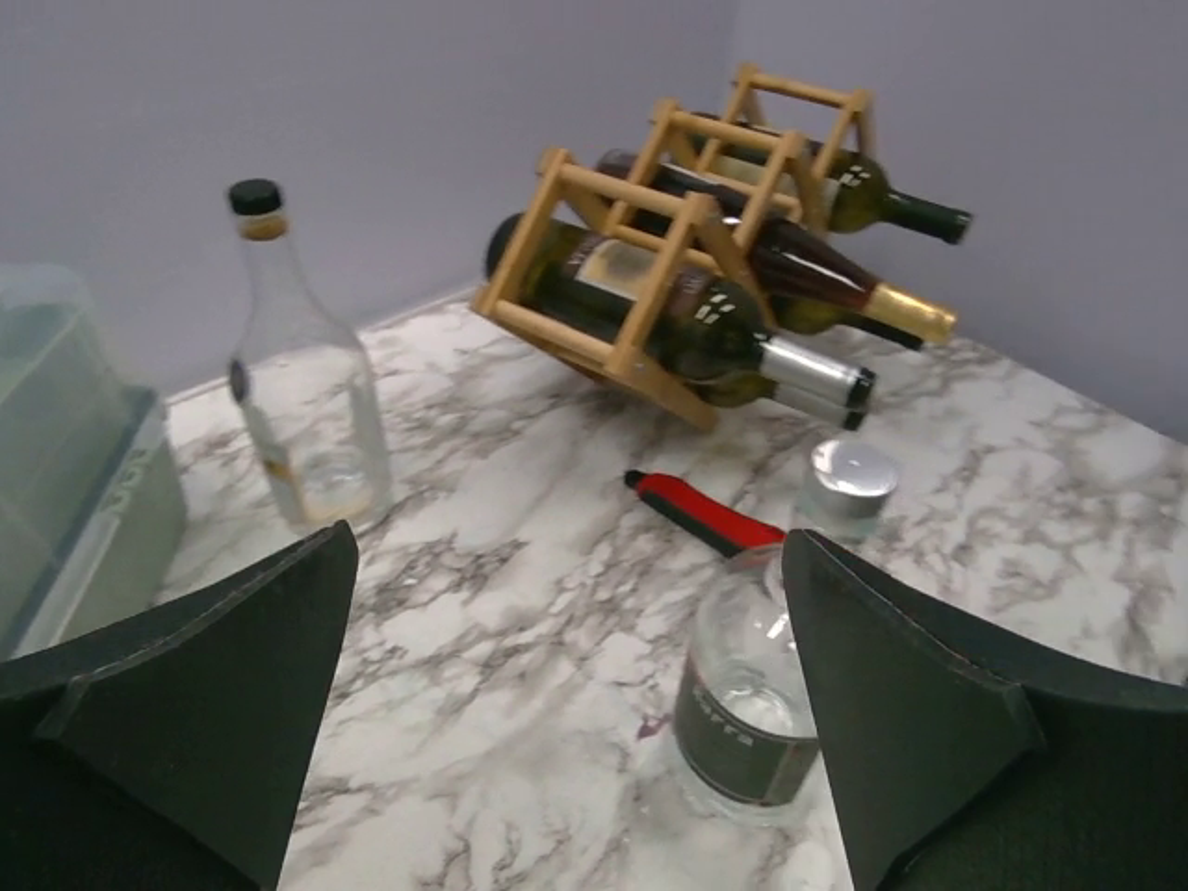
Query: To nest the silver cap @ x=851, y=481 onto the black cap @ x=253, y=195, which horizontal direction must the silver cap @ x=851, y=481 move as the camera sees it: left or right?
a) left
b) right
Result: a) left
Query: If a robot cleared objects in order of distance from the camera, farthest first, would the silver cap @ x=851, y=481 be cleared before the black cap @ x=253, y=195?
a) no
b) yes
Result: a) no
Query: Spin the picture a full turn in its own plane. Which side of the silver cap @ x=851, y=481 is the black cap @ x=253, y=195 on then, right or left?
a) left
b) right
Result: a) left
